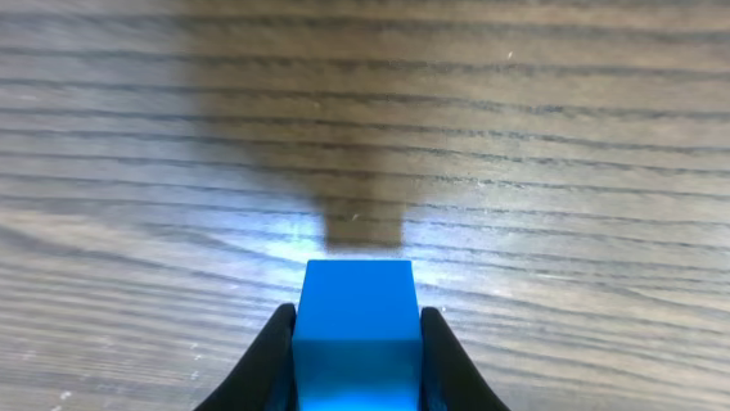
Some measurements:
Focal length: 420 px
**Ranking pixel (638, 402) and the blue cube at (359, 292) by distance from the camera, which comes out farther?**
pixel (638, 402)

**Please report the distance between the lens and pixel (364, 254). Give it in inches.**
5

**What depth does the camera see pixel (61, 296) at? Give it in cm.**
14

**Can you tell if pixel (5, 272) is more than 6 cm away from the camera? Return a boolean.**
True

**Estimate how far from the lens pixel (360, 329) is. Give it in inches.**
3

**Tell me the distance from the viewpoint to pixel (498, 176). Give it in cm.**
12

